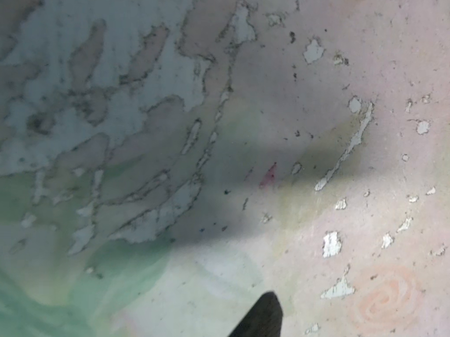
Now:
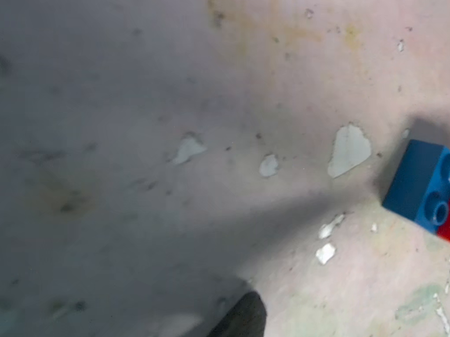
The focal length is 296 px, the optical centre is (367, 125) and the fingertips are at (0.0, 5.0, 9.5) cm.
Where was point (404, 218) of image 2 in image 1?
out of view
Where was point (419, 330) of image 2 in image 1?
out of view
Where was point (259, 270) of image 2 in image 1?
[434, 91]
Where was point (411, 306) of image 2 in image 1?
out of view
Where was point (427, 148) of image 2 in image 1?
out of view
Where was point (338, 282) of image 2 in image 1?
out of view
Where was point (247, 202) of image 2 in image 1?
[438, 34]
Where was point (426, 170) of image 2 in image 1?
out of view
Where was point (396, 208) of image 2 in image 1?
out of view
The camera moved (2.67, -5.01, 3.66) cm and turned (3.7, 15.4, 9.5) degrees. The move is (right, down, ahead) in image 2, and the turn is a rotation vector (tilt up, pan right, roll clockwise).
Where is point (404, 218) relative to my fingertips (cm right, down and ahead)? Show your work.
Same point in image 1: out of view, so can't triangulate
Depth ≈ 13.3 cm
Right of the camera ≈ 1.7 cm
Down from the camera ≈ 3.9 cm
Offset = (right, down, depth) - fingertips = (1.7, 3.9, 13.3) - (0.0, 5.0, 9.5) = (1.7, -1.1, 3.8) cm
Between the fingers? no
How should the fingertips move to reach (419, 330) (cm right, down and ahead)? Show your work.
Same point in image 1: out of view, so can't triangulate
Depth ≈ 15.2 cm
Right of the camera ≈ 2.7 cm
Down from the camera ≈ 9.8 cm
Offset = (right, down, depth) - fingertips = (2.7, 9.8, 15.2) - (0.0, 5.0, 9.5) = (2.7, 4.8, 5.7) cm
Between the fingers? no
